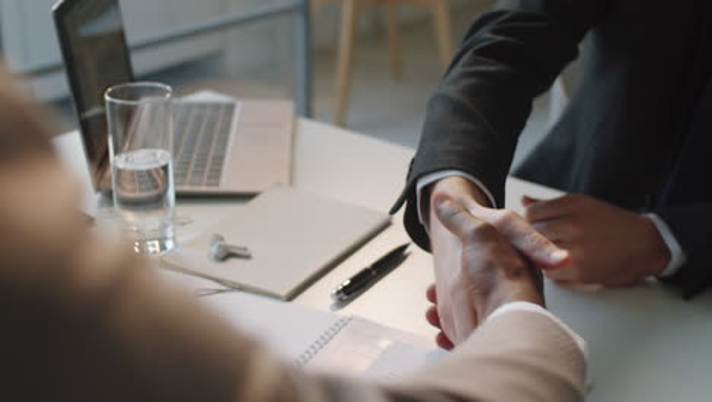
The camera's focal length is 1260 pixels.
[request] How far does the laptop keyboard near (201,142) lie from the point of view of this shot?
A) 0.3 m
B) 3.3 m
C) 1.5 m
D) 0.7 m
[reply] C
[request] Is the breadth of the glass of water near (142,163) smaller than 0.09 m?
A) No
B) Yes
[reply] B
[request] I need the actual distance from the white dress shirt cuff near (543,312) to the glass of water near (142,163), not the on-screen one.
A) 1.0 m
B) 0.5 m
[reply] B
[request] The glass of water near (142,163), length end to end?
A) 0.1 m
B) 0.2 m
[reply] B
[request] Find which of the white dress shirt cuff near (543,312) and the gray notebook near (280,242) lies farther from the camera.
A) the white dress shirt cuff
B) the gray notebook
[reply] B
